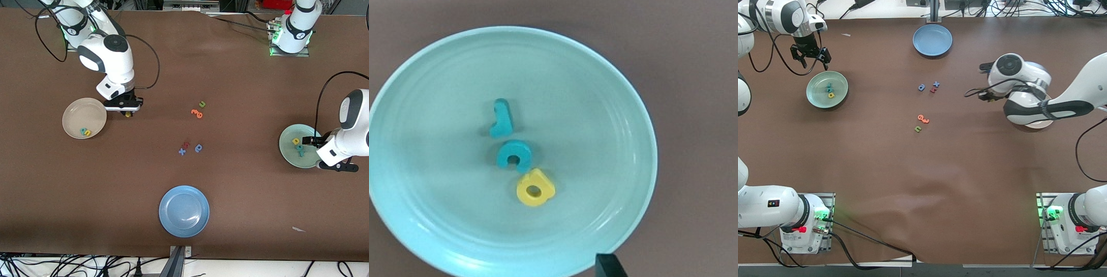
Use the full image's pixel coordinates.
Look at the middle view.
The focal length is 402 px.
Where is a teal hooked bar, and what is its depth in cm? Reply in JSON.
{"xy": [501, 119], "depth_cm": 27.1}
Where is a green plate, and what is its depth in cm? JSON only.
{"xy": [418, 169], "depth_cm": 29.3}
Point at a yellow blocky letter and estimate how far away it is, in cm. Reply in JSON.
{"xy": [534, 187], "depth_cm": 29.7}
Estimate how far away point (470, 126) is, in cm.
28.2
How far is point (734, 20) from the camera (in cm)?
25.1
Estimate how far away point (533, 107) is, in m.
0.275
